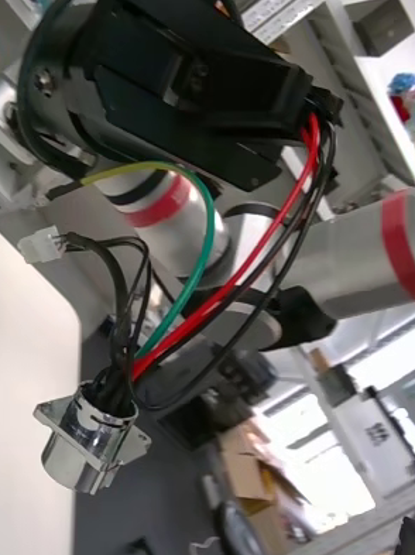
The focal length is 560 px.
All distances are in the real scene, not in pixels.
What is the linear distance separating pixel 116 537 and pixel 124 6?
2.13m

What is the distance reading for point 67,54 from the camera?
0.24 m

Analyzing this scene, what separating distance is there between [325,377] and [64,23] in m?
3.47

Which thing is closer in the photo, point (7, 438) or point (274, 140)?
point (274, 140)

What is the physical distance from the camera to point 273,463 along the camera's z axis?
3.31 metres

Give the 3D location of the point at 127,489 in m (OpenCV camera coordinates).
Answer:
(-0.337, 0.897, 2.298)

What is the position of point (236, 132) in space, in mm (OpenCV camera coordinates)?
(13, -68, 263)

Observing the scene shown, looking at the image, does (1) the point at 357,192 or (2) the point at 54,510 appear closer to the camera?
(2) the point at 54,510

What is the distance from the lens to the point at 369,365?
3.88 meters

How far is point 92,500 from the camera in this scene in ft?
6.61

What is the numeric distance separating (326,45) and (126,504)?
253.2 cm

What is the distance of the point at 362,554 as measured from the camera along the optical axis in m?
3.07

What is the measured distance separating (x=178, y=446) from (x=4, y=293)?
2433mm

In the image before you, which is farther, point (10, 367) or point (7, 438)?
point (10, 367)

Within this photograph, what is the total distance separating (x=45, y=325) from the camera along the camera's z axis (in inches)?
34.81

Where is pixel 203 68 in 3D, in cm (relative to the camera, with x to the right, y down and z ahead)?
(-0.2, -9.1, 24.4)

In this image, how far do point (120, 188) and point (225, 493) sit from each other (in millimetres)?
3096

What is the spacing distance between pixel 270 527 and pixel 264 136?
10.744 ft

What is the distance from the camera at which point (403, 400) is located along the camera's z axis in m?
3.64

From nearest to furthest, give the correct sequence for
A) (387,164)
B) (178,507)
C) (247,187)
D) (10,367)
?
(247,187) < (10,367) < (178,507) < (387,164)

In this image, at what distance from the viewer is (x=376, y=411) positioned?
3.44 meters

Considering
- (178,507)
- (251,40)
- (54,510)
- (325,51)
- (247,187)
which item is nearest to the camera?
(251,40)

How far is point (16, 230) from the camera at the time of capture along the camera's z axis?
199.2 cm
